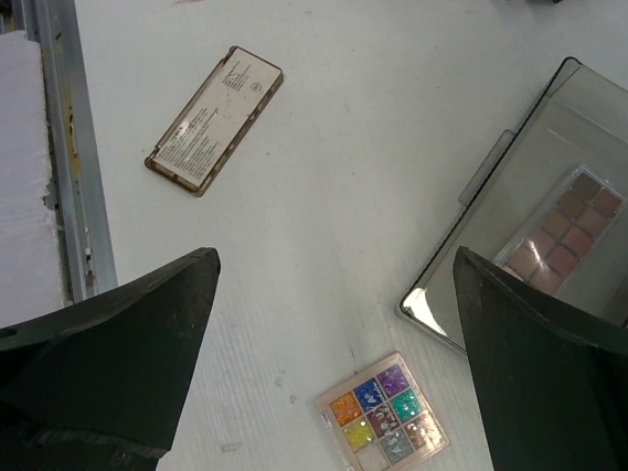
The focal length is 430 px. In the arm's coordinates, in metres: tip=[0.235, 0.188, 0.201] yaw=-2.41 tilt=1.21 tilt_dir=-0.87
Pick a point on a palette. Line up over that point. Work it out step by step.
Palette: pixel (379, 416)
Where the gripper would land: (329, 311)
Offset right in the image ≈ 0.035 m
Offset up in the image ≈ -0.072 m
Image right, in the arm's axes = (cos(yaw), sin(yaw)) = (cos(-2.41), sin(-2.41)) = (-0.744, -0.668)
Image up, in the arm's axes = (-sin(yaw), cos(yaw)) = (0.668, -0.744)
Move = offset right × image right + offset up × image up = 0.035 × (-0.744, -0.668) + (-0.072) × (0.668, -0.744) = (-0.074, 0.030) m
Target = tip + move = (0.235, 0.188) + (-0.074, 0.030) = (0.161, 0.218) m
Distance to move = √((-0.074)² + 0.030²) = 0.080 m
Lined up before moving (within 0.02 m)? 0.080 ≥ 0.02, so no
